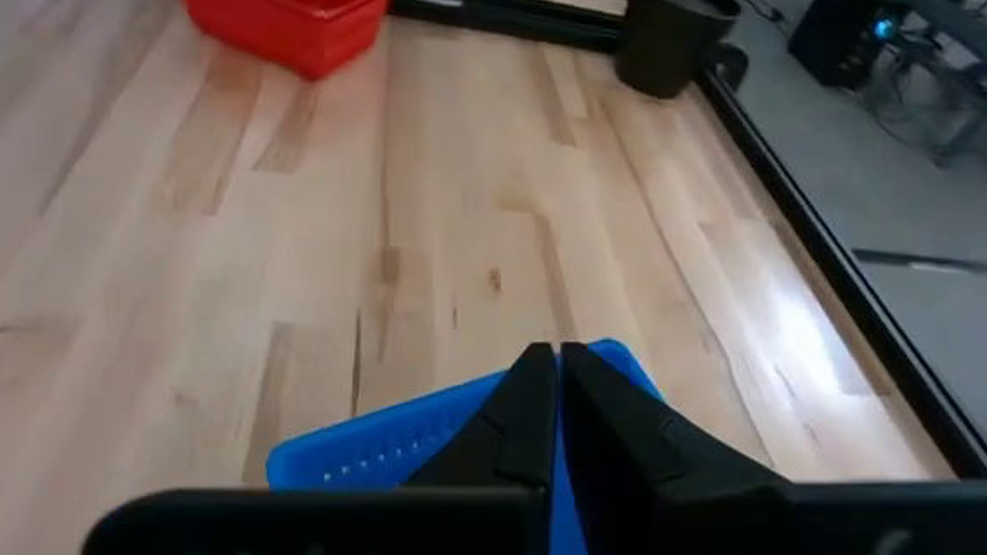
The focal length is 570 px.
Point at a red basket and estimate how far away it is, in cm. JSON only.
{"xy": [297, 14], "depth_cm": 43.8}
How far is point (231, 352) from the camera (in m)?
0.286
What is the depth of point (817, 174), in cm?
246.8
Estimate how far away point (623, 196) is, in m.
0.467
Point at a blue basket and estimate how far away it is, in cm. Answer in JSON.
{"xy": [363, 455], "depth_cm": 21.0}
